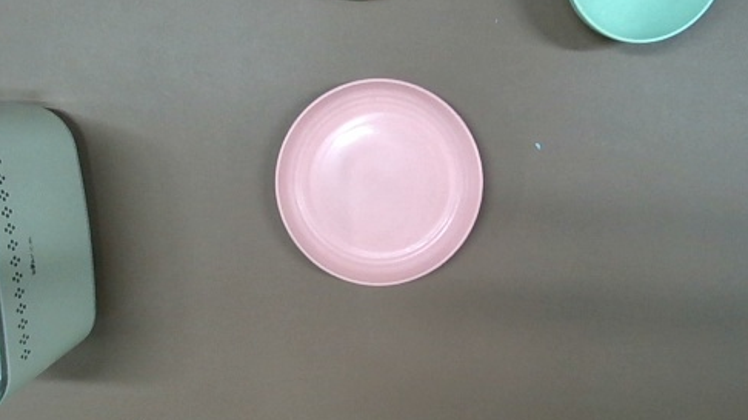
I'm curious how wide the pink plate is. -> 19.8 cm
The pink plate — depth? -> 58.6 cm
